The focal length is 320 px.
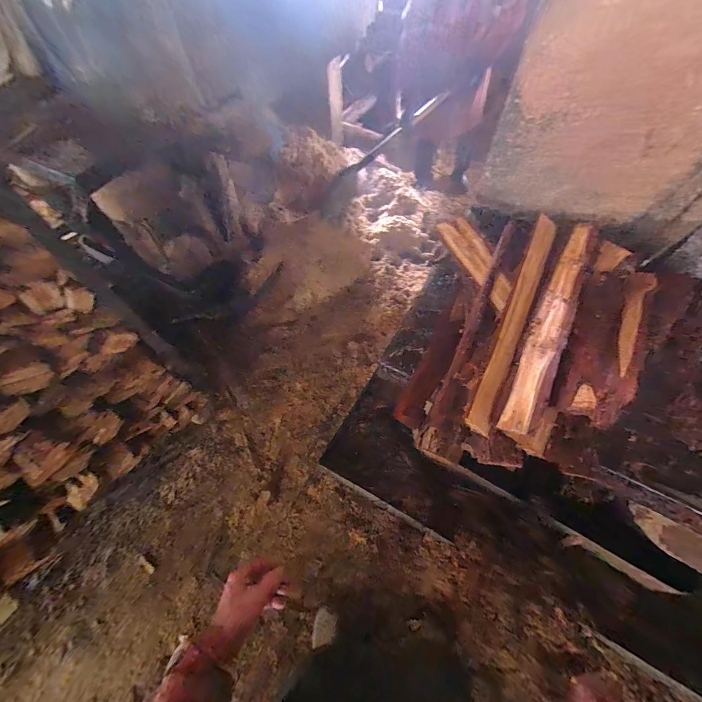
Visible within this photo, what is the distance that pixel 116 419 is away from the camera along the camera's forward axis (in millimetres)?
1061

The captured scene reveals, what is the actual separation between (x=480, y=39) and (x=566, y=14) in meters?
1.335

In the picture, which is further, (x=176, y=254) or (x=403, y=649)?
(x=176, y=254)

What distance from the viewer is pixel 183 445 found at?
4.556 feet

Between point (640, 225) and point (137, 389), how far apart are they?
4.751ft

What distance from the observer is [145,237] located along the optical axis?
5.423 feet

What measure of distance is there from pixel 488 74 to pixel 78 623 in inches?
114.83

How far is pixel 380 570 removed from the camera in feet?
3.890

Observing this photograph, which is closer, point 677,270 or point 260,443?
point 677,270

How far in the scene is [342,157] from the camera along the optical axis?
7.630ft

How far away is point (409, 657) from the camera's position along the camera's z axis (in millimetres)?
1044

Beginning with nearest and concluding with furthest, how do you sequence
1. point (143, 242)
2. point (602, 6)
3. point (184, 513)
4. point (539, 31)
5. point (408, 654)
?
1. point (602, 6)
2. point (539, 31)
3. point (408, 654)
4. point (184, 513)
5. point (143, 242)

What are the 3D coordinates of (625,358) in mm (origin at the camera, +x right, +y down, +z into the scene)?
(429, 12, 499)

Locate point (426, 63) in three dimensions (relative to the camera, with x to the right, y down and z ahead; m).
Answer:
(0.368, -1.405, 1.562)

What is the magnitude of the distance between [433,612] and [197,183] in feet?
6.934

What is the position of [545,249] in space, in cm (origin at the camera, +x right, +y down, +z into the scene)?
(40.1, -20.9, 65.9)

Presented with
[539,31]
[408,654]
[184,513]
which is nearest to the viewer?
[539,31]

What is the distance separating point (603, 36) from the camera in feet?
1.693

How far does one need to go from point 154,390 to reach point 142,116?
115.6 cm

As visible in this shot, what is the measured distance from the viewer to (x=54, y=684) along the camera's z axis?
1.000 metres

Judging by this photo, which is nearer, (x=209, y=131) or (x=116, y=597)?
(x=116, y=597)

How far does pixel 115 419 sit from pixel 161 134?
1255 millimetres

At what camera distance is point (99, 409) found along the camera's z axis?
1.010m
